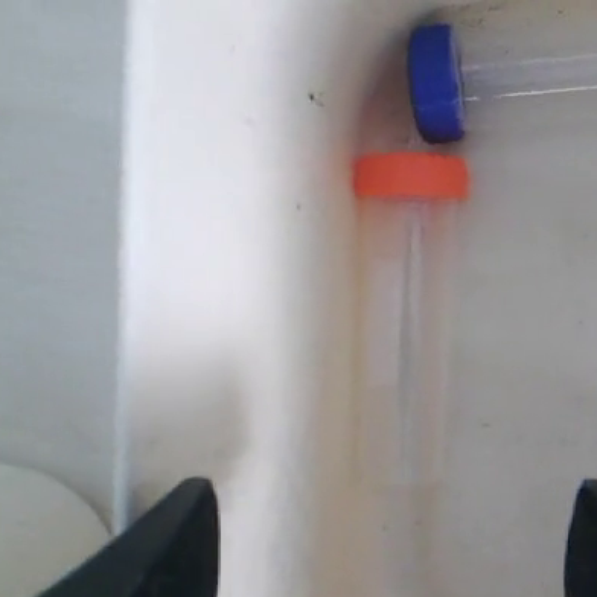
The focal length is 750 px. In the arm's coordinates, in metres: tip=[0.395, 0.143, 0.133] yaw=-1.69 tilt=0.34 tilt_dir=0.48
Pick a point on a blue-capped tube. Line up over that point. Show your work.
Blue-capped tube: pixel (571, 73)
Where the gripper would land: (471, 403)
Gap right in the picture ≈ 0.029 m
Gap up in the picture ≈ 0.105 m
Picture right, in the arm's axes = (cos(yaw), sin(yaw)) = (cos(-1.69), sin(-1.69)) = (-0.119, -0.993)
Picture up, in the arm's axes = (-sin(yaw), cos(yaw)) = (0.993, -0.119)
Move = gap right × picture right + gap up × picture up = 0.029 × (-0.119, -0.993) + 0.105 × (0.993, -0.119) = (0.101, -0.041) m
Target = tip + move = (0.395, 0.143) + (0.101, -0.041) = (0.496, 0.102) m
Length of the move = √(0.101² + (-0.041)²) = 0.109 m
Lined up already (within 0.02 m)? 0.109 ≥ 0.02, so no
